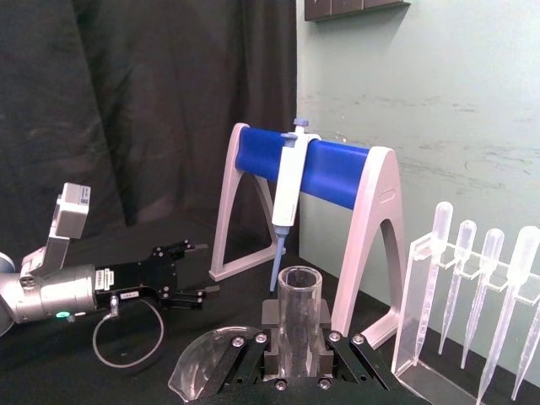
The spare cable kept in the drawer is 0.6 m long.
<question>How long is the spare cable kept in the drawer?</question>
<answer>The spare cable is 0.6 m long.</answer>
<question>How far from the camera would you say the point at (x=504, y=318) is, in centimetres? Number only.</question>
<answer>30.1</answer>
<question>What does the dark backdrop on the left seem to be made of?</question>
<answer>It seems to be made of fabric.</answer>
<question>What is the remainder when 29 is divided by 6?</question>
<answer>The remainder is 5.</answer>
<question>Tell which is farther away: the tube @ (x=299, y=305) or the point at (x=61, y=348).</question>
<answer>point at (x=61, y=348)</answer>
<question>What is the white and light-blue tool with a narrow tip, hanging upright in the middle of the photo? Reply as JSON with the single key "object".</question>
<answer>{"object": "pipette"}</answer>
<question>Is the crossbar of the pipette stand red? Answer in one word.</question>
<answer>No</answer>
